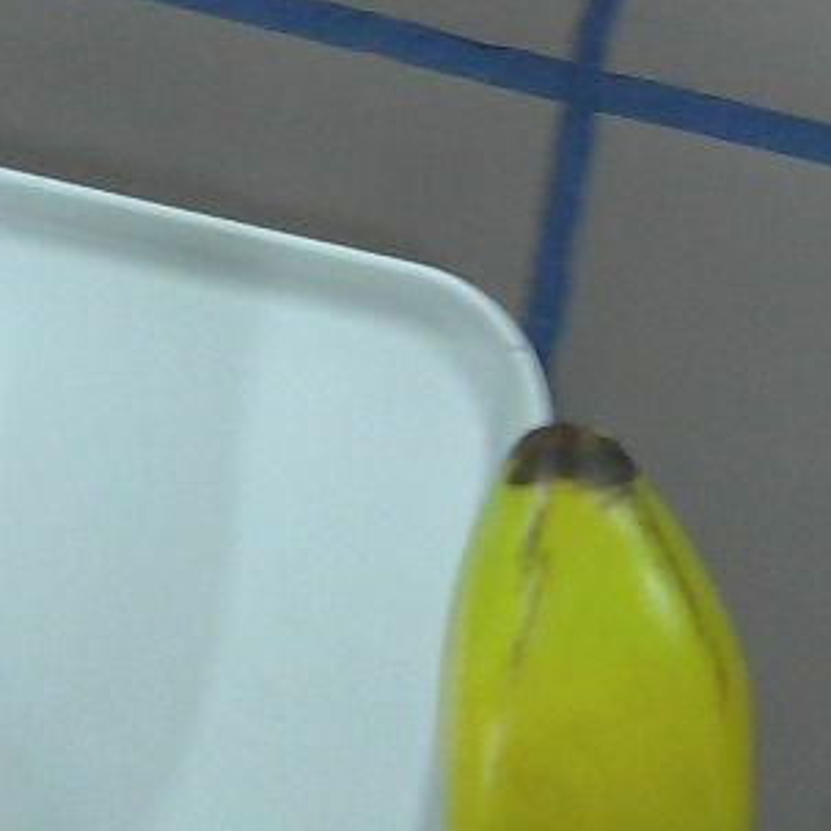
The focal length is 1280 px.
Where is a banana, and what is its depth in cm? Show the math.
Pixel: (598, 727)
Edges: (444, 661), (741, 661)
Apparent size = 741 − 444 = 297 px
Real size ≈ 3.0 cm
Depth = focal length × real size ÷ apparent size = 1280 × 3.0 ÷ 297 = 12.9 cm
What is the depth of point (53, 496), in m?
0.276
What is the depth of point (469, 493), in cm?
28.3
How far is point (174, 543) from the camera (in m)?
0.277
